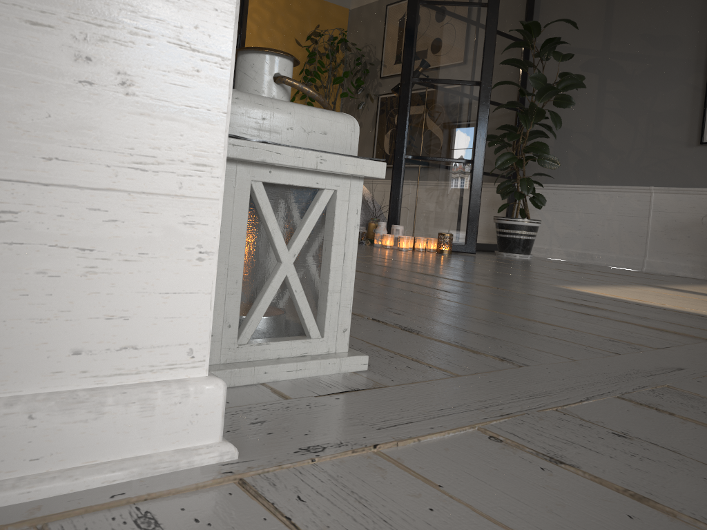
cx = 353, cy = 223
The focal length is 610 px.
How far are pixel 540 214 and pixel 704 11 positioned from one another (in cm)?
184

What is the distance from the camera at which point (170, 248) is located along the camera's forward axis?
0.54 metres

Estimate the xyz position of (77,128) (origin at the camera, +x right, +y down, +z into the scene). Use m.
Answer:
(-0.22, -0.08, 0.49)

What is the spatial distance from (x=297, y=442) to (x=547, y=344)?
81cm

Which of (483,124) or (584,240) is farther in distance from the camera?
(584,240)

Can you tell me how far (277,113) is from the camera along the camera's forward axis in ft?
2.76

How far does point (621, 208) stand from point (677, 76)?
0.99 meters

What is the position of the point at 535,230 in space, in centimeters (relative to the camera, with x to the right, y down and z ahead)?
(135, 6, 455)

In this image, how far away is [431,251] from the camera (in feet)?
13.8

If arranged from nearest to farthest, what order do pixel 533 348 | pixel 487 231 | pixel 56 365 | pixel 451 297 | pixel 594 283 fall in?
pixel 56 365
pixel 533 348
pixel 451 297
pixel 594 283
pixel 487 231

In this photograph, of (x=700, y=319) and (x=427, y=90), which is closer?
(x=700, y=319)

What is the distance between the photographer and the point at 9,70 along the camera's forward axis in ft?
1.50

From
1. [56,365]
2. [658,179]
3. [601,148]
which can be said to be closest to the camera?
[56,365]

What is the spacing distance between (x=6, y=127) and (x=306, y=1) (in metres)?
6.91

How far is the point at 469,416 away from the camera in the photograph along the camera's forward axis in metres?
0.76

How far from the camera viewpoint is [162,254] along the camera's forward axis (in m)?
0.54

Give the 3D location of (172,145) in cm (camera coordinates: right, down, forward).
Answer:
(-16, -7, 54)

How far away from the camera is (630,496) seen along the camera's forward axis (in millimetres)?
578

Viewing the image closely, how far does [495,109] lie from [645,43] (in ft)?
3.74

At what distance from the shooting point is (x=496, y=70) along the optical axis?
196 inches

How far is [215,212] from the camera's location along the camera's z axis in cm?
57

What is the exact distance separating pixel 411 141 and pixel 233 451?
3.93m

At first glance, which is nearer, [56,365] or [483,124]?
[56,365]
